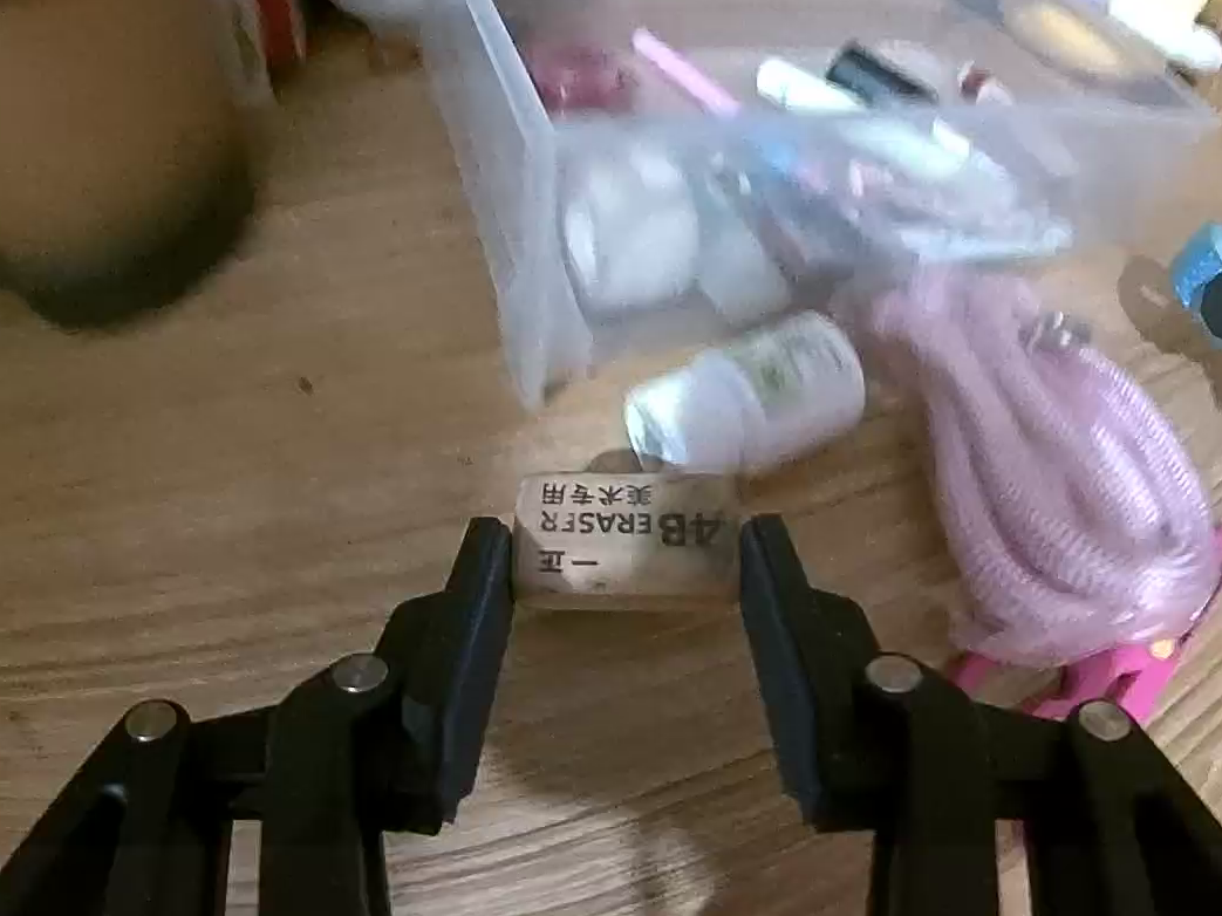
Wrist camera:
Question: Any idea how wide the white bottle is? Answer in inches. A rough figure will do. Just the number.
Answer: 1

Question: What is the length of the white bottle at its widest or tallest, whichever is longer? Answer in inches. A rough figure will do. Just the number.
Answer: 2

Question: Say how far the white bottle at pixel (748, 396) is from the boxed eraser at pixel (625, 555). Answer in inches. A rough figure will do. Just the number.
Answer: 2

Question: What depth would a depth sensor at the camera report for the wooden bench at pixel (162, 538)? Answer in inches. A rough figure will do. Just the number.
Answer: 5

